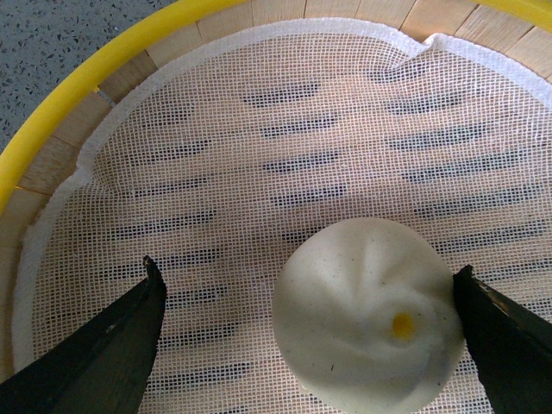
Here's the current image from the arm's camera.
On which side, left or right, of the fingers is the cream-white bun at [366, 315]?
right
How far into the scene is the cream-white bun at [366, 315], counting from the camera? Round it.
8 centimetres
